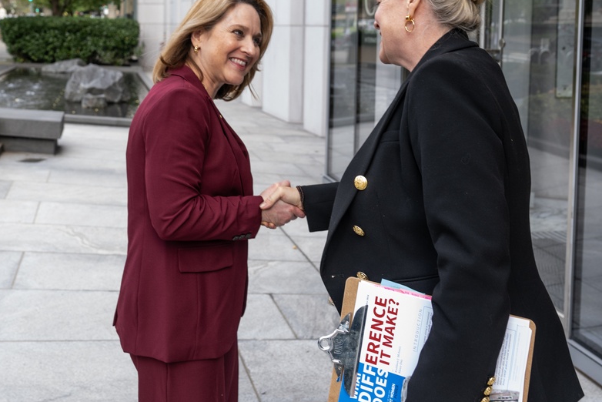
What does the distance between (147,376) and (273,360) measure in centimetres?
210

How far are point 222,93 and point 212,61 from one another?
303 mm

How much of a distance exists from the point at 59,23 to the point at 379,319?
105 feet

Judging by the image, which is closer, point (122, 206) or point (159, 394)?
point (159, 394)

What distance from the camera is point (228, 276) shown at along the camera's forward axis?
2655mm

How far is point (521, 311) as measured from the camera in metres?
2.01

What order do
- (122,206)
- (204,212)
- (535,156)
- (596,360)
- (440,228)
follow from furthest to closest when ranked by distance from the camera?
(122,206) > (535,156) > (596,360) > (204,212) > (440,228)

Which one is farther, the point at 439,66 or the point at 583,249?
the point at 583,249

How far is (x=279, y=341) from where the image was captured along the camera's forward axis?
16.4ft

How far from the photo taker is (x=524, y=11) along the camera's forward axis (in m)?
5.87

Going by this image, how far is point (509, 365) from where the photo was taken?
1.90m

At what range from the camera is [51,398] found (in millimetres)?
4099

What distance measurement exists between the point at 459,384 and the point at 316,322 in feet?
11.6

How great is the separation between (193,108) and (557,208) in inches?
140

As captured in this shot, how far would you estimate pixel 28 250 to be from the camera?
668cm

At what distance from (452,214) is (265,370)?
293 centimetres

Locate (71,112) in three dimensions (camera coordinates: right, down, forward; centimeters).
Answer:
(-439, -170, 1662)

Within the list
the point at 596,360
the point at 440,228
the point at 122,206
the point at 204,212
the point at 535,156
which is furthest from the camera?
the point at 122,206

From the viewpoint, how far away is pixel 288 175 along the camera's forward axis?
1030cm

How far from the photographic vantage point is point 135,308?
2.61 meters

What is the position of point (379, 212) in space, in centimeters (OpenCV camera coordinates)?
(18, 3, 201)

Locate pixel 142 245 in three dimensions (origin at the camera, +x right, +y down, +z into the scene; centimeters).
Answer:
(-47, 13, 258)
